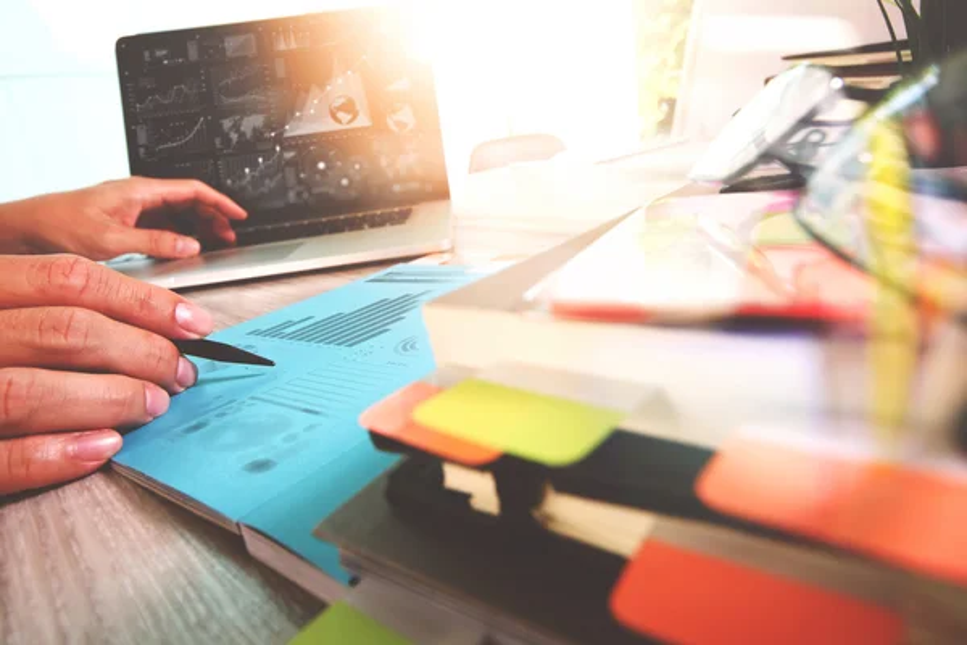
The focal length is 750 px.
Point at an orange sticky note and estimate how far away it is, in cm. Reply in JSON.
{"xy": [418, 434], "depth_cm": 16.3}
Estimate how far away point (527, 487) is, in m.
0.161
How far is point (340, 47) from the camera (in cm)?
63.1
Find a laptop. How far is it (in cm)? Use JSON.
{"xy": [290, 141], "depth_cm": 62.9}
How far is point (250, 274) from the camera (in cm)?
49.4
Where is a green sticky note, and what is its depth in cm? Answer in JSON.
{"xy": [519, 421], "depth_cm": 15.3}
